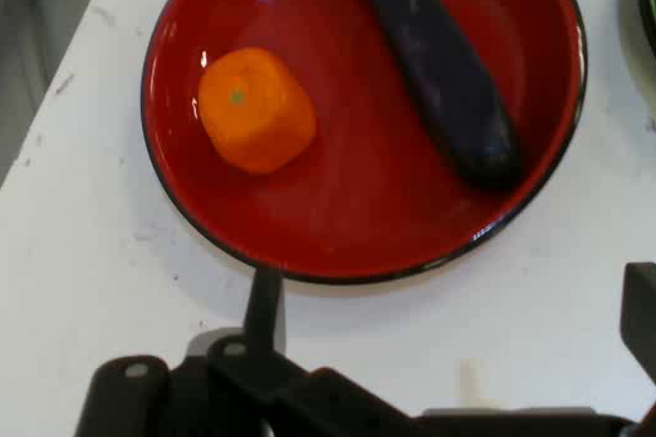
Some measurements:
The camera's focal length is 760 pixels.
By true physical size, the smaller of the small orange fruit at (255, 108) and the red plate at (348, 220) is the small orange fruit.
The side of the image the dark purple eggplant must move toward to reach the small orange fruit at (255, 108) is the left.
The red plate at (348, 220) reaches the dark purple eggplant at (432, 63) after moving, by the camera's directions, 1.7 inches right, 3.3 inches up and 0.7 inches back.
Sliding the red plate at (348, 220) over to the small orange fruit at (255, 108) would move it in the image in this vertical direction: up.
